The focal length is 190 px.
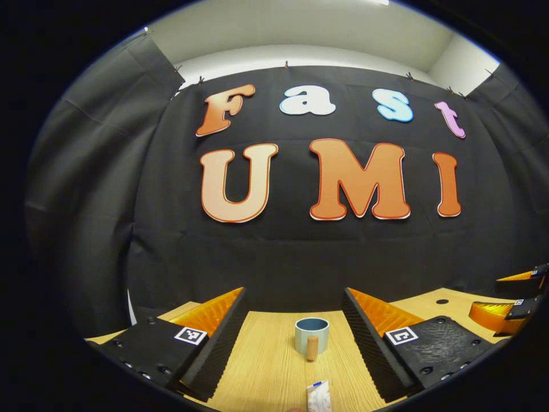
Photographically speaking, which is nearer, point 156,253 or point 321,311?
point 321,311

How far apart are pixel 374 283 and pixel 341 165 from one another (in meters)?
0.495

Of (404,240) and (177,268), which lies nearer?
(404,240)

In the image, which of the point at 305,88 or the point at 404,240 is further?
the point at 305,88

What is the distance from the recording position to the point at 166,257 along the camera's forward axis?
0.653 meters

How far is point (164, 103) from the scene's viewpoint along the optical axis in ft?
2.546

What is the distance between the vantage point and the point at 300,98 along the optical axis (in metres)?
0.648

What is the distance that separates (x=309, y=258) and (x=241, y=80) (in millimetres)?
982

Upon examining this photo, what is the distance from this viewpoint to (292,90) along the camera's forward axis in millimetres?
658

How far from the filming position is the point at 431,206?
0.518m

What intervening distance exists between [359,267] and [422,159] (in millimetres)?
559

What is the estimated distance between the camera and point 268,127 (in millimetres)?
641

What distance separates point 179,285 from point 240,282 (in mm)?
302

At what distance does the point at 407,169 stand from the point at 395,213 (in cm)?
20.4

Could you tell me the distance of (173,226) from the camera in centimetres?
67.2

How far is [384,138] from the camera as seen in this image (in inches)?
22.72

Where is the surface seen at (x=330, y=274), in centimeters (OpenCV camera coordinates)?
(18.6, 26.4, 55.4)

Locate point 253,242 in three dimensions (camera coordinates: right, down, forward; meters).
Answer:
(-0.072, 0.136, 0.592)

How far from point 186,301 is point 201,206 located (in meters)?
0.480

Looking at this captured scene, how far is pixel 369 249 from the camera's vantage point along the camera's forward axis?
1.791 feet

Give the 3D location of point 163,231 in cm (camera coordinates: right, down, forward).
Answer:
(-47.5, 11.8, 67.1)
